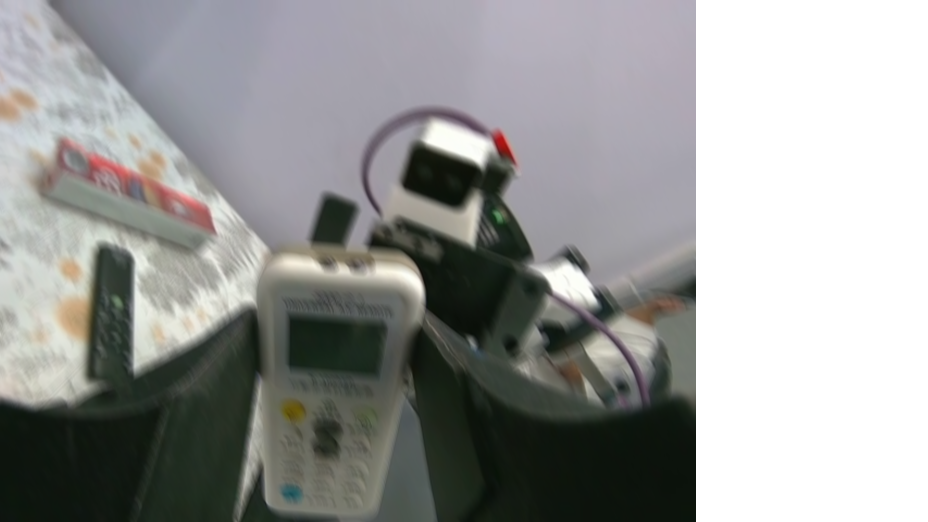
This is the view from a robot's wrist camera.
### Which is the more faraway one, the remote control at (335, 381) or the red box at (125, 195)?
Between the remote control at (335, 381) and the red box at (125, 195), the object deeper in the scene is the red box.

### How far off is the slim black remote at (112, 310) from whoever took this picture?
The z-distance from the camera to the slim black remote at (112, 310) is 41cm.

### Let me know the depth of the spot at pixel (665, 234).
In this image, the depth of the spot at pixel (665, 234) is roughly 69cm.

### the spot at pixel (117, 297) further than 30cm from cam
yep

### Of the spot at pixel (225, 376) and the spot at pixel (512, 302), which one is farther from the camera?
Of the two, the spot at pixel (512, 302) and the spot at pixel (225, 376), the farther is the spot at pixel (512, 302).

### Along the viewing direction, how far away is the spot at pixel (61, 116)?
Looking through the camera, the spot at pixel (61, 116) is about 52cm away.

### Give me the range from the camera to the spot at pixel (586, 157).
In camera coordinates, the spot at pixel (586, 157) has a depth of 66cm.

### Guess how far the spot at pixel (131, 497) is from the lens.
The image puts the spot at pixel (131, 497) at a depth of 6cm.

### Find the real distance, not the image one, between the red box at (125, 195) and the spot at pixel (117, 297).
From the red box at (125, 195) to the spot at pixel (117, 297) it is 13cm.

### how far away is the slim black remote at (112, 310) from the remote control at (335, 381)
distance from the remote control at (335, 381) to the slim black remote at (112, 310) is roughly 35cm

